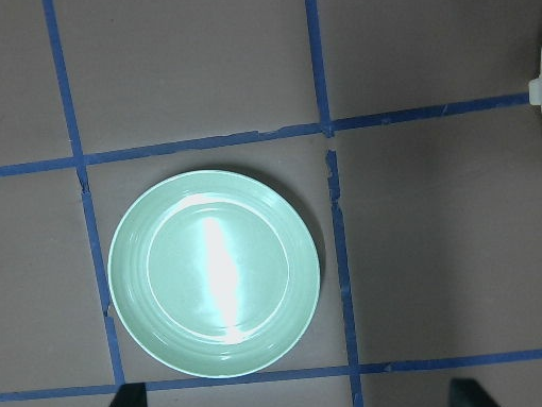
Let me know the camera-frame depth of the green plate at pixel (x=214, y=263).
around 48.4cm

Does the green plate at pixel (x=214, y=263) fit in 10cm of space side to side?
no

